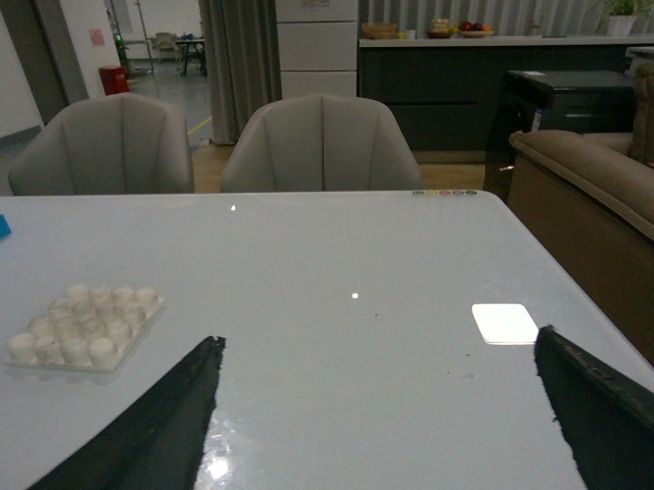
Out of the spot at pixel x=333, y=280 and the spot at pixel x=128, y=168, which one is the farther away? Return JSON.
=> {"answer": "spot at pixel x=128, y=168"}
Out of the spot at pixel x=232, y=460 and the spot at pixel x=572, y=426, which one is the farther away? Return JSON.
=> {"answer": "spot at pixel x=232, y=460"}
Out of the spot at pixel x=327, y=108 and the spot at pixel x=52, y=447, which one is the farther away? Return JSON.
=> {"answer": "spot at pixel x=327, y=108"}
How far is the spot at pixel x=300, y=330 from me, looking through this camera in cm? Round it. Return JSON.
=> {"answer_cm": 51}
